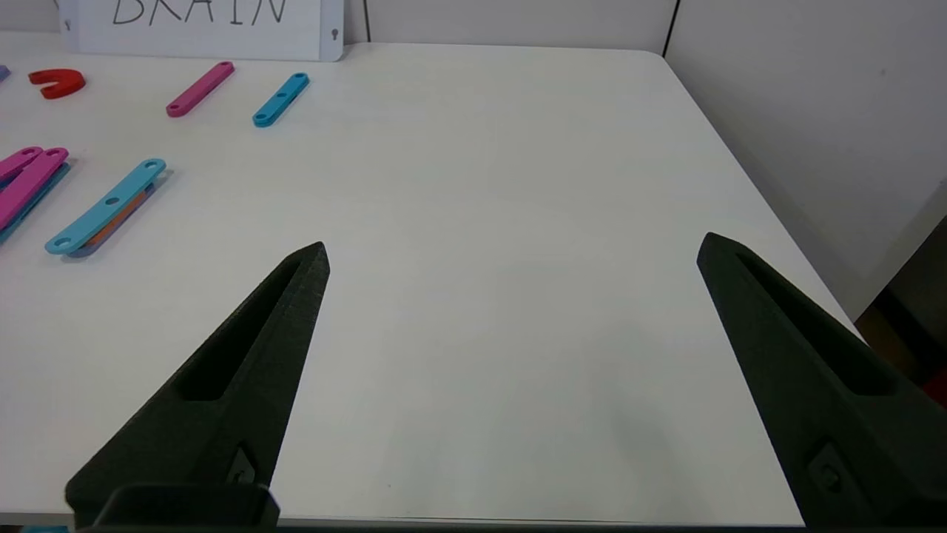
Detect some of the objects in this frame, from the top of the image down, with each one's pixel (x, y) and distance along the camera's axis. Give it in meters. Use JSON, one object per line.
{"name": "red curved plastic piece", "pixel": [66, 82], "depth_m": 0.512}
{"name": "pink plastic strip", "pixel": [191, 96], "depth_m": 0.494}
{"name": "blue plastic strip", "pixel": [269, 112], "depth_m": 0.469}
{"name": "pink plastic strip", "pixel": [11, 166], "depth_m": 0.385}
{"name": "pink plastic strip", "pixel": [32, 178], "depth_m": 0.373}
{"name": "blue plastic strip", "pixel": [68, 241], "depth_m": 0.323}

